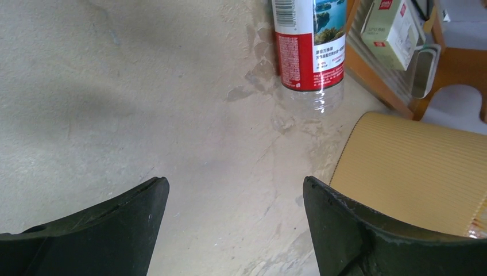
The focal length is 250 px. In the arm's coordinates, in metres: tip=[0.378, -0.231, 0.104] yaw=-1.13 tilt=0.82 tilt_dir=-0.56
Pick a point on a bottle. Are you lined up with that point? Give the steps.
Bottle: at (310, 20)
Going straight down, the gripper lands at: (166, 135)
Error right in the image: about 0.106 m
Error up in the image: about 0.089 m
Image right, in the arm's axes = (cos(yaw), sin(yaw)) = (cos(-1.13), sin(-1.13)) = (0.427, -0.904)
Image up, in the arm's axes = (-sin(yaw), cos(yaw)) = (0.904, 0.427)
Move = error right * image right + error up * image up = 0.106 * (0.427, -0.904) + 0.089 * (0.904, 0.427) = (0.126, -0.058) m
Target = tip + move = (0.378, -0.231) + (0.126, -0.058) = (0.504, -0.289) m
Length of the move = sqrt(0.126^2 + (-0.058)^2) = 0.139 m
Lined up (within 0.02 m)? 0.139 >= 0.02, so no
